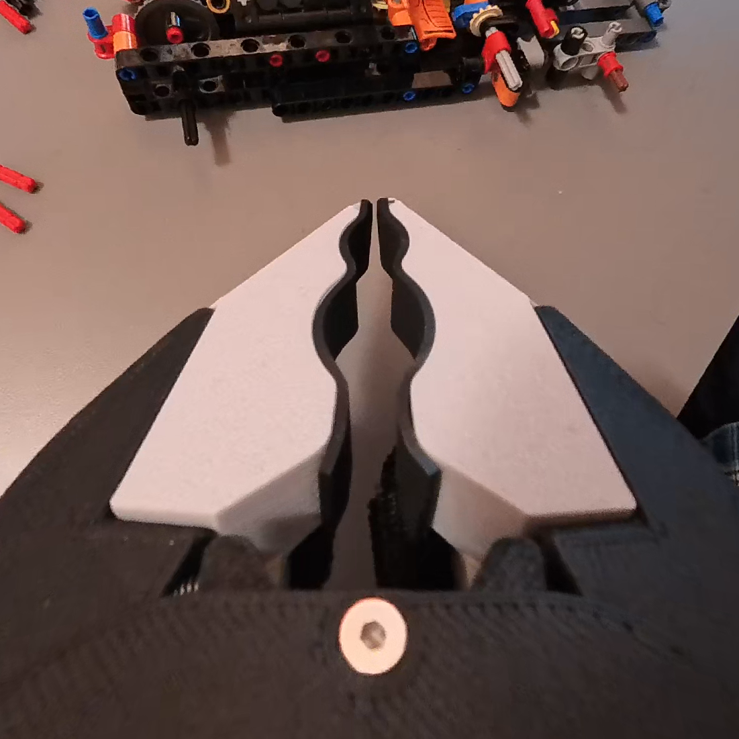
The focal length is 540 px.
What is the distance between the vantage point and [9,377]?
0.536 ft

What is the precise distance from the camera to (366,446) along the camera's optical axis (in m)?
0.172

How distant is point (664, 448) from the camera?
0.074m

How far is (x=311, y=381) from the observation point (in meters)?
0.083

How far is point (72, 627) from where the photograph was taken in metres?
0.060

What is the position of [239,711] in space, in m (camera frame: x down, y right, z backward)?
(0.027, -0.011, -0.052)

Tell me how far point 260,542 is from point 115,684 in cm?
2.3

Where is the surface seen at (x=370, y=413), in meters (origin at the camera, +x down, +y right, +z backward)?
(0.011, 0.000, -0.173)

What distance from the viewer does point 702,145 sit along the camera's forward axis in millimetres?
208

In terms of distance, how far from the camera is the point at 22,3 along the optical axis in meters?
0.180

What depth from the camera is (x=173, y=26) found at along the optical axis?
16.4 cm

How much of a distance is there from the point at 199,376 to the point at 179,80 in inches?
5.08

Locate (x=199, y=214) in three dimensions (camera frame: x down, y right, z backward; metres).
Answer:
(-0.055, -0.059, -0.179)

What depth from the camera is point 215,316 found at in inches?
3.69
